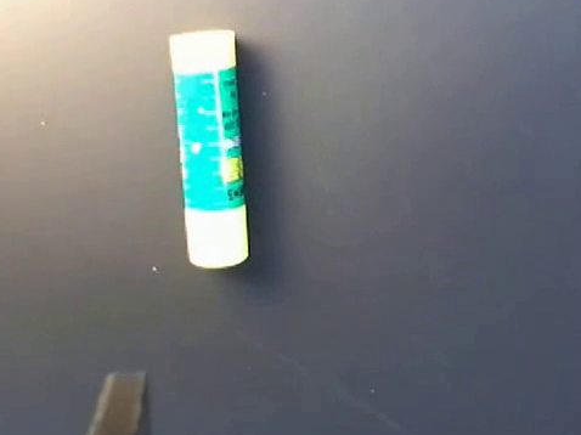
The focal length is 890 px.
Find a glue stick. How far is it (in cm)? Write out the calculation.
Location: (199, 47)
Endpoints: (201, 32), (216, 267)
Apparent span = √((216 - 201)² + (267 - 32)²) = 235 px
True span ≈ 11.7 cm
Distance = focal length × true span / apparent span = 890 × 11.7 / 235 = 44.3 cm
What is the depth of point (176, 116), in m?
0.47
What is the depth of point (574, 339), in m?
0.48
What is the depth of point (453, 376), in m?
0.50
